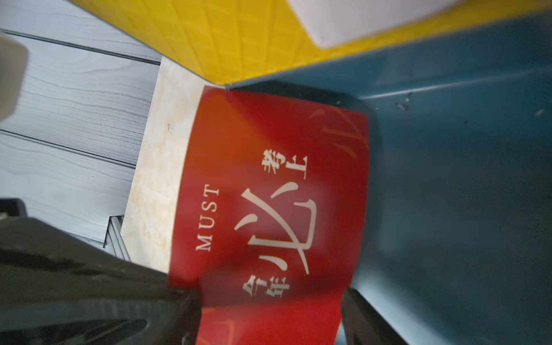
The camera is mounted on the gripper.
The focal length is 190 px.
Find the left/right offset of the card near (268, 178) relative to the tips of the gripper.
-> 0.1 in left
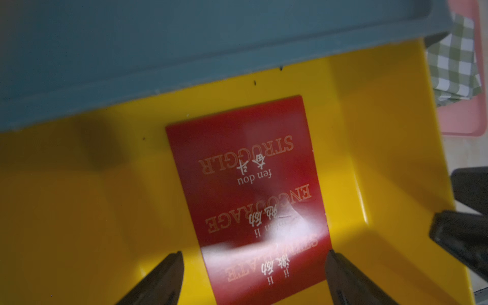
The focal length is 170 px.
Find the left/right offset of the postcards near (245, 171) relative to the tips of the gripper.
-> 0.1 in left
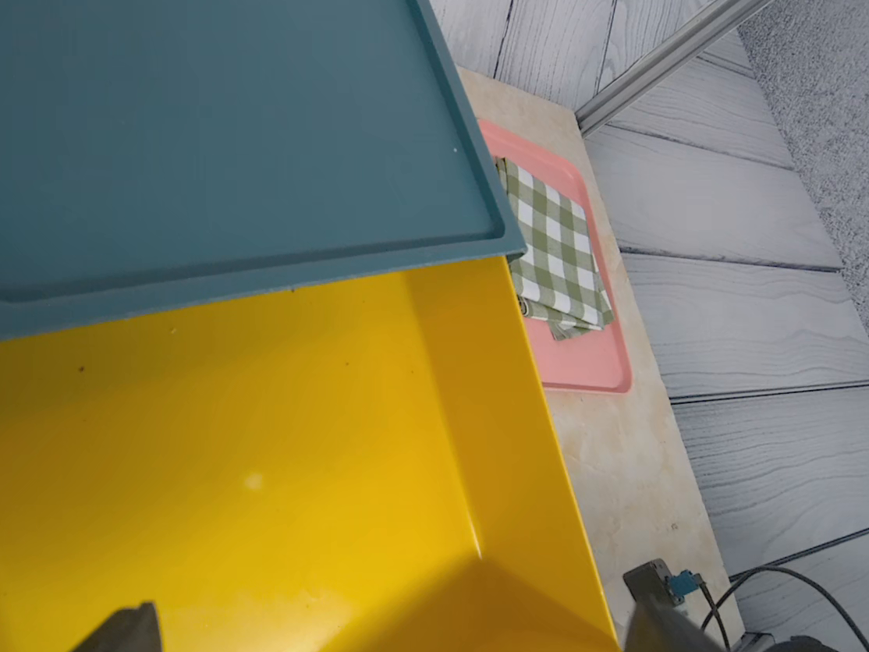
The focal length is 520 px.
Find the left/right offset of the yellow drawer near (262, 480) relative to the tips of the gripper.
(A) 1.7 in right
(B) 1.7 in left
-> B
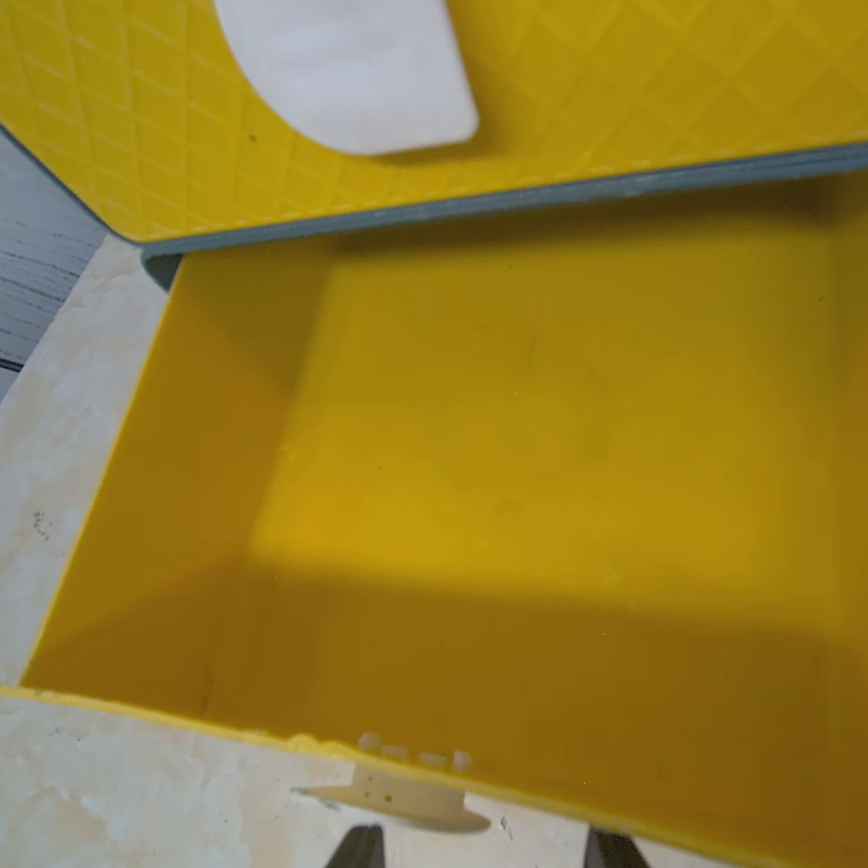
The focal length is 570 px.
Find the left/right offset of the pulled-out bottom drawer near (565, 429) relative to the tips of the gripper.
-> 0.7 in right
